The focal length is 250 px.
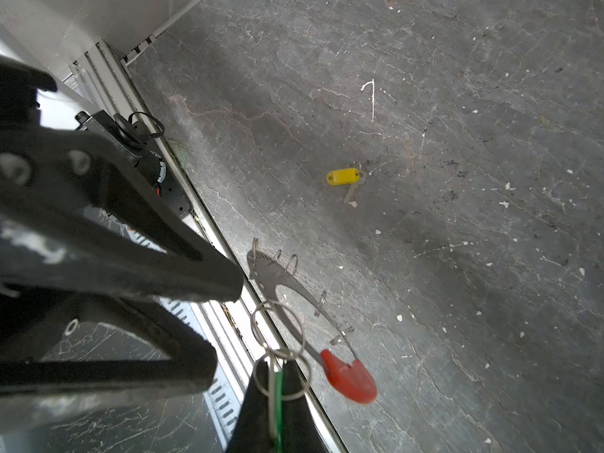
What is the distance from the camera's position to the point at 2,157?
57 mm

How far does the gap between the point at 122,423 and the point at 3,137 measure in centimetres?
46.1

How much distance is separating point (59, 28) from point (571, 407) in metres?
0.956

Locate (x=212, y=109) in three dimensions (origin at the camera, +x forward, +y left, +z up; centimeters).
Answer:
(44.0, 16.2, 19.5)

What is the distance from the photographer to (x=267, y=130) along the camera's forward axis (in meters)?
0.423

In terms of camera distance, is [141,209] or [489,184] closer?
[141,209]

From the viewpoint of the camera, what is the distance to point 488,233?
370 millimetres

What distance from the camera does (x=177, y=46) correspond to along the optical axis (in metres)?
0.471

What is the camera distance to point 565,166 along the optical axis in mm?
378

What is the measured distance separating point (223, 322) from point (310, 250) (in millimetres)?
165

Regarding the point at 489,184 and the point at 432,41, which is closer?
the point at 489,184

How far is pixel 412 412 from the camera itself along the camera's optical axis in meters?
0.339

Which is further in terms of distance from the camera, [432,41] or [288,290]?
[432,41]

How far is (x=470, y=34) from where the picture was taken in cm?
42.3

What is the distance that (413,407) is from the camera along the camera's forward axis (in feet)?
1.116

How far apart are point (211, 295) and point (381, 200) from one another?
1.144ft

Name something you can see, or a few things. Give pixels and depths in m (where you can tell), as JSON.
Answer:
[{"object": "keyring", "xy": [272, 276]}, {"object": "green-tagged key", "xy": [278, 392], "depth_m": 0.073}, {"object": "yellow-tagged key", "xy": [343, 176], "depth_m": 0.395}]

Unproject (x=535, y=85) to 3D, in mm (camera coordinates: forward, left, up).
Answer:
(400, -331, 189)
